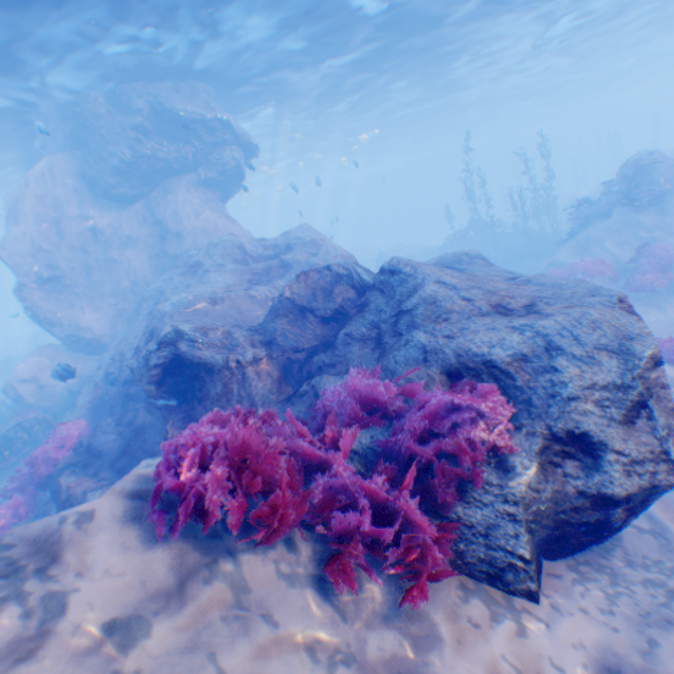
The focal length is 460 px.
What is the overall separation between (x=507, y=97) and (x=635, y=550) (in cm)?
4604

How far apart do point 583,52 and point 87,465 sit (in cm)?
3986

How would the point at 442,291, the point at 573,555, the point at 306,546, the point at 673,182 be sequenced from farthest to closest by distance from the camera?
1. the point at 673,182
2. the point at 442,291
3. the point at 573,555
4. the point at 306,546

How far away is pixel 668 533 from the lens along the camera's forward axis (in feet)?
17.7

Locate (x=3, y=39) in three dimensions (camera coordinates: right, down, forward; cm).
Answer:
(-997, -899, 1460)

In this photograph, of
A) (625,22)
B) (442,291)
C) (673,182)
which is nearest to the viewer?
(442,291)

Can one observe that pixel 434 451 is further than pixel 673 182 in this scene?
No

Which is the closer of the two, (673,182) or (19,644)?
(19,644)

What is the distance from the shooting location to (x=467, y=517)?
4280 millimetres

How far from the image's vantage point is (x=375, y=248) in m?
38.8

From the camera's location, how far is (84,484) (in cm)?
915

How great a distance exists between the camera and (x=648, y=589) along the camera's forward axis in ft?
14.3

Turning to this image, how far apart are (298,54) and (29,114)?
1181 cm

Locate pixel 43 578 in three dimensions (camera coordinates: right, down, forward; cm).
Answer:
(-178, 148, 299)

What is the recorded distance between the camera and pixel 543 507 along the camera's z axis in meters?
4.47

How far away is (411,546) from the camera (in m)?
3.87

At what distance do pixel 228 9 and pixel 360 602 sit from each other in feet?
59.6

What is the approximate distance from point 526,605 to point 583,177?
53669 mm

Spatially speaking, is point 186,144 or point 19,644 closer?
point 19,644

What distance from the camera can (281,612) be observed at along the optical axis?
329 centimetres

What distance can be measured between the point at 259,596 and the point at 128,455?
800 cm

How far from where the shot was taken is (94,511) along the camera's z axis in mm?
3445

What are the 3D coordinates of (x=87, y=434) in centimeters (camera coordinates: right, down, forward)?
(-540, 212, 1055)
